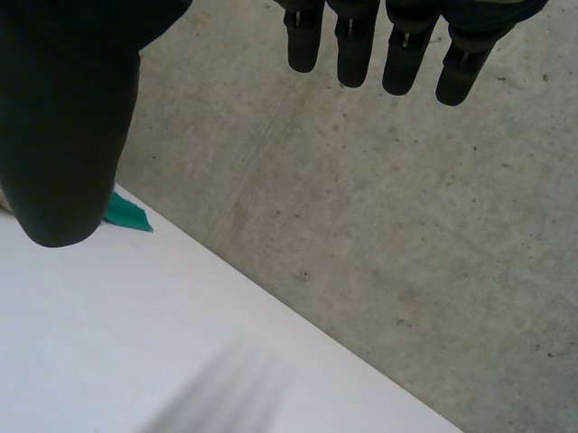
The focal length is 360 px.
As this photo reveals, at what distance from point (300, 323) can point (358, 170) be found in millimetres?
315

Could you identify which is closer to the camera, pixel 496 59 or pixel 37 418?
pixel 37 418

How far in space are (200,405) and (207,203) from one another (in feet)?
1.492

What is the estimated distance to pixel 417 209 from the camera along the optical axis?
0.654m

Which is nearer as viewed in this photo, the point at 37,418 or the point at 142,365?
the point at 37,418

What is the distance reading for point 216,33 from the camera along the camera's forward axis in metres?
0.731

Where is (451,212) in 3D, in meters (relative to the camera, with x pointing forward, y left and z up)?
(0.639, -0.298, 0.002)

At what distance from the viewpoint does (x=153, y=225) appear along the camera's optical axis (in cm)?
73.2

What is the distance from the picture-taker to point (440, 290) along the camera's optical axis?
2.145ft

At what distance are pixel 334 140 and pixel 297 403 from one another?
45.5 centimetres

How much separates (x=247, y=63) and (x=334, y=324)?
21.82 inches

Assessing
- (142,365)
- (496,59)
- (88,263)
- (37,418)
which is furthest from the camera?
(496,59)

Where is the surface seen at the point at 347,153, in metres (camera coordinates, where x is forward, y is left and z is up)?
(0.680, -0.117, 0.114)

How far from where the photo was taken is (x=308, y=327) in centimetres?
70.1

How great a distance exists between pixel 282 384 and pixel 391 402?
0.789 ft

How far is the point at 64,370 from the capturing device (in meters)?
0.334

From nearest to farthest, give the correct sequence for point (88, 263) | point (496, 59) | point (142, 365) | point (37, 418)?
point (37, 418)
point (142, 365)
point (88, 263)
point (496, 59)

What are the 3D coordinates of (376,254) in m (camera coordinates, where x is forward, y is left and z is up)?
(0.680, -0.172, -0.079)

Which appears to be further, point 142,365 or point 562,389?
point 562,389

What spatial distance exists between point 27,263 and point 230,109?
459 millimetres

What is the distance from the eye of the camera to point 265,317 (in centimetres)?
63.4

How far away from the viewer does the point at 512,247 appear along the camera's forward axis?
61.6cm

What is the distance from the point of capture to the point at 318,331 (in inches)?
27.70
